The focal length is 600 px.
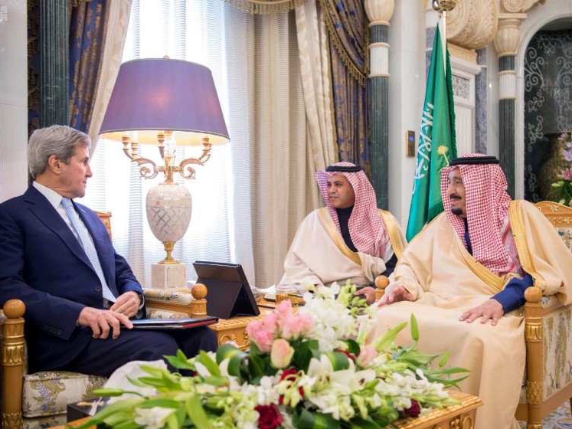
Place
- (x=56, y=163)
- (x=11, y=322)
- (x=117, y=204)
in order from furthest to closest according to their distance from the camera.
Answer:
(x=117, y=204), (x=56, y=163), (x=11, y=322)

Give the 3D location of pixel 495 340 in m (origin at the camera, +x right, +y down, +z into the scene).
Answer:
(0.87, 0.52, 2.50)

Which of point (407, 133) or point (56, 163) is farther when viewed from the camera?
point (407, 133)

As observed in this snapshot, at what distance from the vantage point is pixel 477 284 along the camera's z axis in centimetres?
296

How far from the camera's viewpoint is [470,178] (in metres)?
3.03

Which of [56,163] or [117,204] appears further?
[117,204]

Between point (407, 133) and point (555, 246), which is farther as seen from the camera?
point (407, 133)

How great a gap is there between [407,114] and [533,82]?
251 cm

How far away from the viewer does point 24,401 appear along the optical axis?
2.15 metres

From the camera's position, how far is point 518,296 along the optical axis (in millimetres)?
2697

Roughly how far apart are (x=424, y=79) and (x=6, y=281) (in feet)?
14.4

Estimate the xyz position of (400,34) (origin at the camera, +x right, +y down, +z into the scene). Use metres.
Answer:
(1.03, -1.62, 5.43)

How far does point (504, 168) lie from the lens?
21.8 ft

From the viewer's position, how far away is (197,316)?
263 centimetres

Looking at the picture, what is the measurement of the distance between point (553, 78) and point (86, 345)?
6547 mm

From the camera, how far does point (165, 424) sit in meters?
1.14

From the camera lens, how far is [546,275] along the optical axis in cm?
276

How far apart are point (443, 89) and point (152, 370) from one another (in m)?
3.96

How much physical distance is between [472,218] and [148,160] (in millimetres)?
1751

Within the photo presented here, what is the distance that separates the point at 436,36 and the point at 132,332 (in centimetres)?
350

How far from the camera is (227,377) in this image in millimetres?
1232

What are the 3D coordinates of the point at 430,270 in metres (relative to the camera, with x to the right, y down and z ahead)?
(0.77, 0.30, 3.21)

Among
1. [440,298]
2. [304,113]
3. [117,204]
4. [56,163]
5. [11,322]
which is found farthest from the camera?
[304,113]
